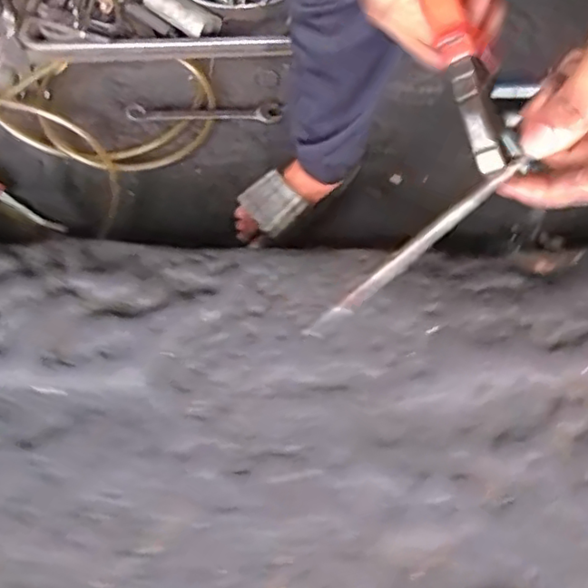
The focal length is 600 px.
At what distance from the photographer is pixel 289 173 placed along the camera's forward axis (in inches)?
35.59

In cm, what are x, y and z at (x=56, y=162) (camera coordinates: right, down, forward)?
(-40.2, -22.5, 98.6)

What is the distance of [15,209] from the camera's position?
0.924 metres

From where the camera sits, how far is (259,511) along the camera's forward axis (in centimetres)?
63.7

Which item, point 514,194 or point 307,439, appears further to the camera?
point 307,439

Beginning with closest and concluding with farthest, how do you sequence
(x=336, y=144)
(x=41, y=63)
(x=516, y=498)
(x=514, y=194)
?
(x=514, y=194), (x=516, y=498), (x=336, y=144), (x=41, y=63)

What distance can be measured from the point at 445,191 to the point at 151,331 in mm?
537

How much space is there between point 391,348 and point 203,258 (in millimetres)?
246

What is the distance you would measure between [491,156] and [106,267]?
0.537 meters

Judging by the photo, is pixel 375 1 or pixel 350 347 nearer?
pixel 375 1

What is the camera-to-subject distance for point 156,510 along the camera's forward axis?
631 mm

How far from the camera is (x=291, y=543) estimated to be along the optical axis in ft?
2.074

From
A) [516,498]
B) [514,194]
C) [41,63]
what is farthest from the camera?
[41,63]

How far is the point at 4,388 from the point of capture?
25.84 inches

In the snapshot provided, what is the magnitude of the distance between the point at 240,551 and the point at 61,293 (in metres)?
0.333

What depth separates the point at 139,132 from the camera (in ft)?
3.255

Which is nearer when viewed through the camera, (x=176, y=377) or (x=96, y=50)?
(x=176, y=377)

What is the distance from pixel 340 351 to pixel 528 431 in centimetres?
21.5

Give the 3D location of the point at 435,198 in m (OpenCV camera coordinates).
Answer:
(0.230, -0.160, 0.964)

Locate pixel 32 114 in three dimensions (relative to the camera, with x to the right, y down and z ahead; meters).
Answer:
(-0.446, -0.307, 0.978)

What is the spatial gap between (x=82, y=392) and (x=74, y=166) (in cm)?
46.4

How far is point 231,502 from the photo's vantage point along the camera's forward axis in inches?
25.06

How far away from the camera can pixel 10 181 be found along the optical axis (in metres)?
0.961
